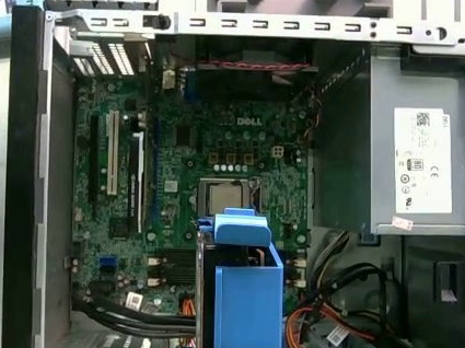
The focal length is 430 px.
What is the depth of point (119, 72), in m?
0.43
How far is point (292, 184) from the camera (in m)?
0.46
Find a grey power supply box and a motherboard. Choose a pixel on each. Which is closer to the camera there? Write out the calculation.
Grey power supply box: pixel (395, 164), depth ≈ 31.8 cm
Motherboard: pixel (166, 155), depth ≈ 45.2 cm
Compare the depths: 31.8 < 45.2
Closer to the camera: grey power supply box
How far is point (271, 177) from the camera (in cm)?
45.6
